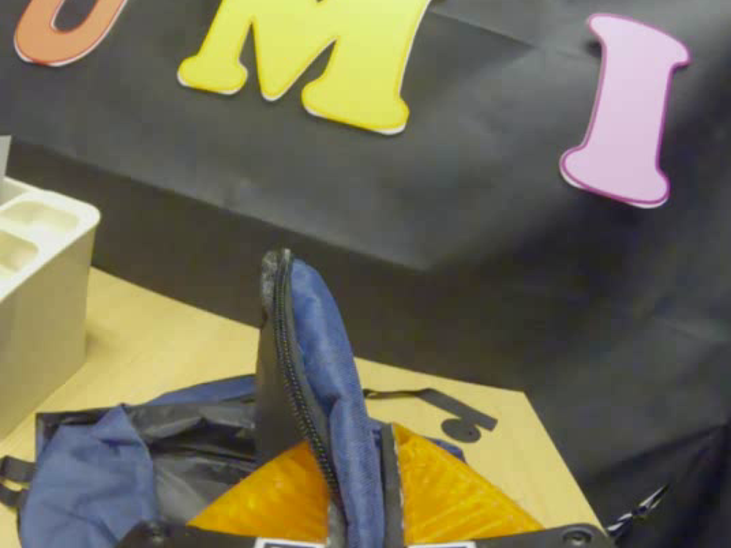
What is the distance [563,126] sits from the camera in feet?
1.732

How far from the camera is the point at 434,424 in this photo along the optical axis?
56.1 centimetres

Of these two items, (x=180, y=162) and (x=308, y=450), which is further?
(x=180, y=162)

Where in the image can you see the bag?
(98, 480)

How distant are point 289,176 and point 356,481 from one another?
1.819 feet

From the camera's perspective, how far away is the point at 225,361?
0.552 metres

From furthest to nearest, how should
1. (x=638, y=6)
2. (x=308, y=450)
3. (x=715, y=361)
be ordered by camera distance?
(x=715, y=361) > (x=638, y=6) > (x=308, y=450)

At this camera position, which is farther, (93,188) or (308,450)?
(93,188)

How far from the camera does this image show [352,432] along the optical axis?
0.368ft

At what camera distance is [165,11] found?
0.539m

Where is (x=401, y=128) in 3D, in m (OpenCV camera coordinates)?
(0.049, -0.220, 0.570)

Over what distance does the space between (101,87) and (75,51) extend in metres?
0.108

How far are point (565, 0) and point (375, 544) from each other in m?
0.719

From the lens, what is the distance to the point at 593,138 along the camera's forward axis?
514 mm

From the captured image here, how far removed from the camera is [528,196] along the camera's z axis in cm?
55.9

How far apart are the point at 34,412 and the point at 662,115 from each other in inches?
33.46

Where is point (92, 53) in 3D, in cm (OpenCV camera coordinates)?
(-45.0, -40.7, 55.1)

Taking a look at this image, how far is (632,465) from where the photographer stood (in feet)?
2.122
